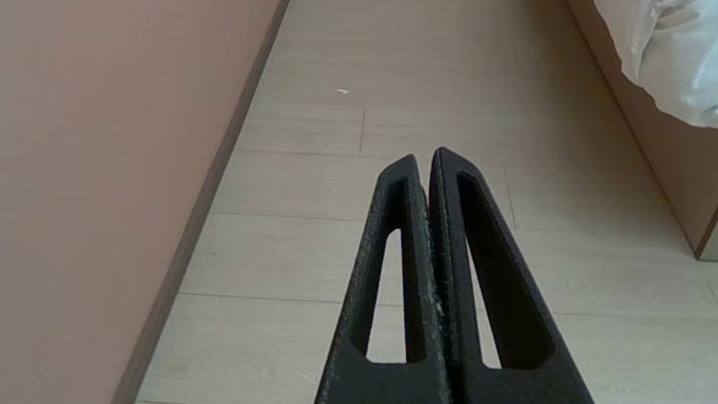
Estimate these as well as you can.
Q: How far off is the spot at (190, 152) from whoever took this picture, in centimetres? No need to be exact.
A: Approximately 102 cm
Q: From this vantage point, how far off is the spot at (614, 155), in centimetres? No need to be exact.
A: Approximately 128 cm
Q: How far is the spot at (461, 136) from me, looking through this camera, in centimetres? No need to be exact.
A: Approximately 132 cm
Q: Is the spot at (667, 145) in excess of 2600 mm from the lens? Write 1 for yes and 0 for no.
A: 0
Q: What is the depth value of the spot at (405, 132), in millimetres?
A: Approximately 1338 mm
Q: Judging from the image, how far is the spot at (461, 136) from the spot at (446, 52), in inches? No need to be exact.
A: Approximately 15 in
